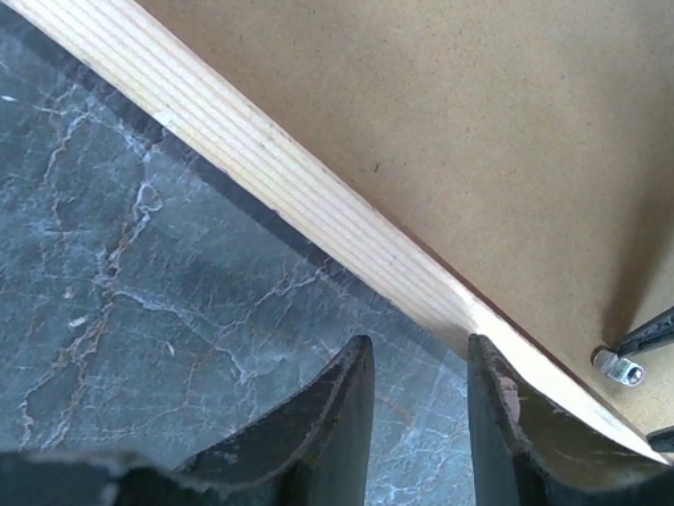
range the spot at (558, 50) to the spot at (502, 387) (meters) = 0.09
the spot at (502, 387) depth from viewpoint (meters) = 0.10
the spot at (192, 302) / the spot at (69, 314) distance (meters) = 0.03
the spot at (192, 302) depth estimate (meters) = 0.15
